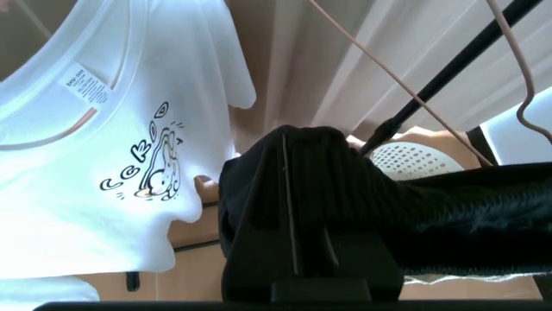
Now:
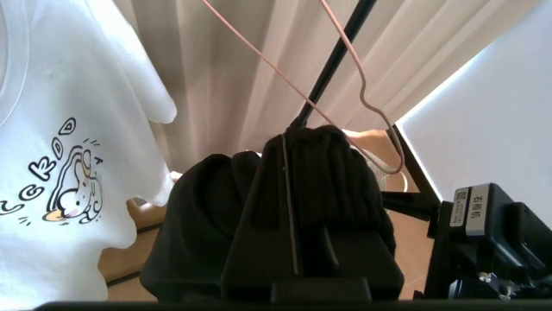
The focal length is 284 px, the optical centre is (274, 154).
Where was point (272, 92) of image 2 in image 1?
[349, 80]
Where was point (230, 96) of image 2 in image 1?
[306, 83]
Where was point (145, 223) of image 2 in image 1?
[209, 199]
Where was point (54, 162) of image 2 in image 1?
[150, 145]
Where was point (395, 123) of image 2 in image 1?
[479, 125]
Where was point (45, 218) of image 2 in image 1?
[136, 195]
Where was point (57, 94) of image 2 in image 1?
[158, 81]
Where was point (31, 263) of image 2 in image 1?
[122, 233]
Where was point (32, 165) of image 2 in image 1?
[133, 148]
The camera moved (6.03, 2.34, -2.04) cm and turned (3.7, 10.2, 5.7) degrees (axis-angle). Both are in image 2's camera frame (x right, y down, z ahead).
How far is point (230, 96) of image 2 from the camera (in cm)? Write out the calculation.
Match in image 1: (306, 83)
Lens distortion: small
With the camera's turn undone = (306, 83) rotated by (-3.7, -10.2, -5.7) degrees = (249, 102)
Disparity in x = 249 − 230 = 19 px
Pixels from centre = 249 − 274 = -25 px
Depth = (focal length × move right − pixels from centre × move ahead) ÷ disparity = (284 × 6.03 − (-25) × (-2.04)) ÷ 19 = (1712.52 − 51) ÷ 19 = 1661.52 ÷ 19 = 87.4 cm
